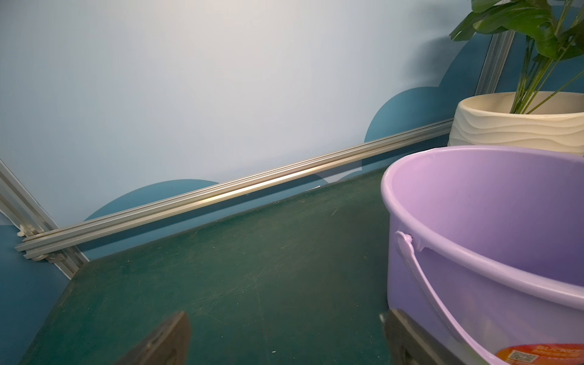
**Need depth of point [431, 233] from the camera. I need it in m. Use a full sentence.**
Point [431, 233] sits 0.137 metres from the camera.

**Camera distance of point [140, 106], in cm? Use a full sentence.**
The camera sees point [140, 106] at a depth of 37.4 centimetres.

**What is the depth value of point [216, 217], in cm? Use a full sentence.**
Point [216, 217] has a depth from the camera of 49.2 centimetres.

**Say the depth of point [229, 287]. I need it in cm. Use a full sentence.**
Point [229, 287] lies at roughly 33.3 centimetres from the camera.

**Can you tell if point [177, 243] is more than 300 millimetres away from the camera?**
yes

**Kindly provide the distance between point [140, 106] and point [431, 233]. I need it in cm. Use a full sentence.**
In the real scene, point [140, 106] and point [431, 233] are separated by 47.2 centimetres, point to point.

